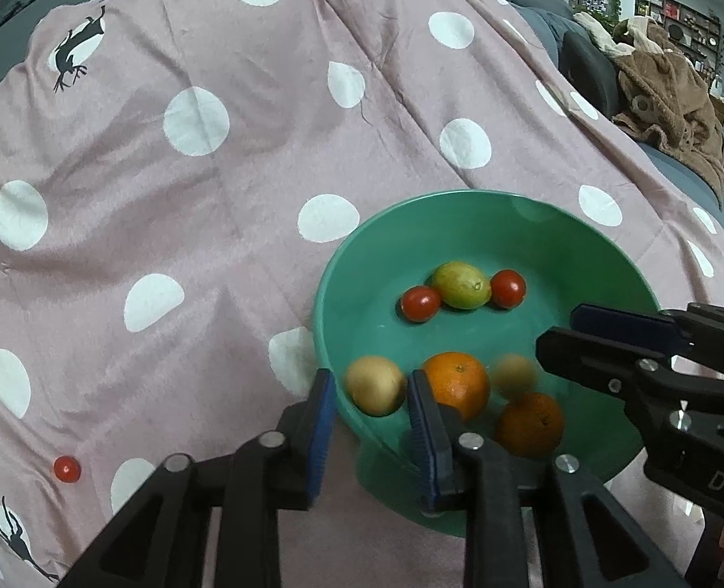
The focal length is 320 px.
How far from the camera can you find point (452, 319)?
0.787 feet

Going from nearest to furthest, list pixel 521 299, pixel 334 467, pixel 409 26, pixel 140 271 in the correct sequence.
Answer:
pixel 334 467
pixel 521 299
pixel 140 271
pixel 409 26

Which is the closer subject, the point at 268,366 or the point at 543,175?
the point at 268,366

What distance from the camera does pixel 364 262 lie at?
209mm

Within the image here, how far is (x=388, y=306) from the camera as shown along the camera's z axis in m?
0.240

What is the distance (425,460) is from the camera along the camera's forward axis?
7.5 cm

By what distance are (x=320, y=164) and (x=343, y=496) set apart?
0.334 m

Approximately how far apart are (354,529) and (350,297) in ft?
0.457

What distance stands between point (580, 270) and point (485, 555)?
8.86 inches

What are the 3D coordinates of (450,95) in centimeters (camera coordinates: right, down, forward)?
(11.2, -26.0, 34.9)

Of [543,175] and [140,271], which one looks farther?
[543,175]

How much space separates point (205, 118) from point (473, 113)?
1.043 feet

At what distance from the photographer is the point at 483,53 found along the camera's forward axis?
33.2 centimetres

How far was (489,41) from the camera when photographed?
331 millimetres

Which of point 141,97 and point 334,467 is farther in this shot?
point 141,97

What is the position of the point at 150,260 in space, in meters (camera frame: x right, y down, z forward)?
(-0.210, -0.034, 0.267)

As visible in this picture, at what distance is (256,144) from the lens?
0.302 m

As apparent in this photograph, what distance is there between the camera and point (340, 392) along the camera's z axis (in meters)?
0.128

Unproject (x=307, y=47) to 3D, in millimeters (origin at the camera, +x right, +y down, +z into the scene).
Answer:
(-66, -287, 288)

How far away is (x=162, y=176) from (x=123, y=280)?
4.24 inches

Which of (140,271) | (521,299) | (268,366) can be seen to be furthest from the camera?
(140,271)

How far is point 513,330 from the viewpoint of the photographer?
0.227m

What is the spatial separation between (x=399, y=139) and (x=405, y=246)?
0.698 ft
